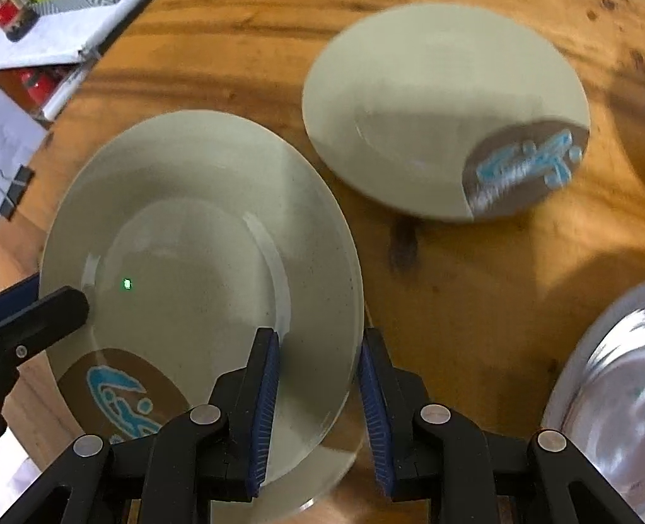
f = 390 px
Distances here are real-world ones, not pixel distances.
Based on this photo, what's the distance between the spot at pixel (389,196) and the spot at pixel (238,328)? Tell me briefly. Answer: Roughly 0.081 meters.
Based on this photo, what's the distance between the spot at pixel (106,340) and the spot at pixel (568,248)? Tell me briefly. Answer: Roughly 0.208 meters.
Based on this photo, what's the distance between the spot at pixel (151,444) and the spot at pixel (139,154)? Tell me briefly. Answer: Roughly 0.116 meters.
In terms of distance from the camera, does the spot at pixel (238,328) exceed the spot at pixel (151,444)? Answer: Yes.
How far into the scene is the spot at pixel (106,340), counting from the camera? Tell me briefly. Answer: It's 0.145 meters away.
Is the distance from the camera to the spot at pixel (396,468) greater than the distance to the spot at pixel (568,248)? Answer: No.
